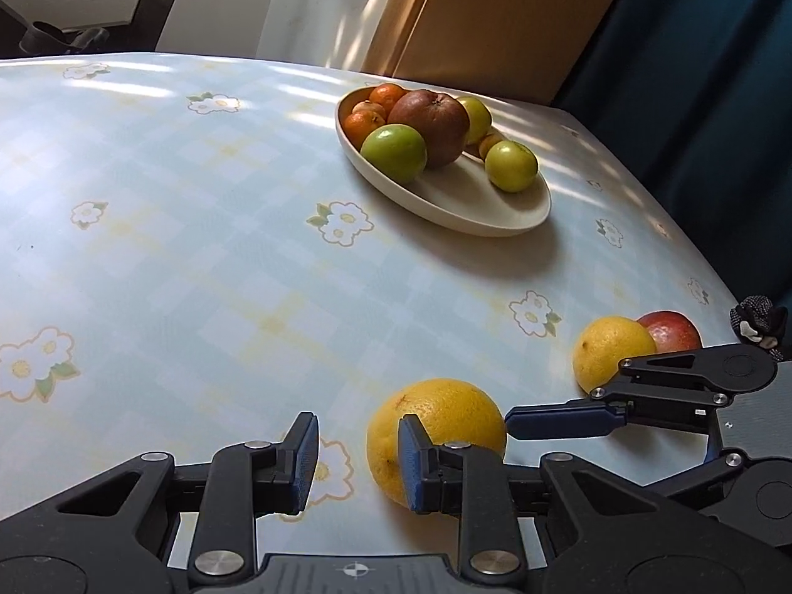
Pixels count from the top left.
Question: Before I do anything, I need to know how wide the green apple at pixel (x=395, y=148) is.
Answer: 4.5 cm

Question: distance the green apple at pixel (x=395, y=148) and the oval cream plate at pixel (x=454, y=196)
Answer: 7.5 cm

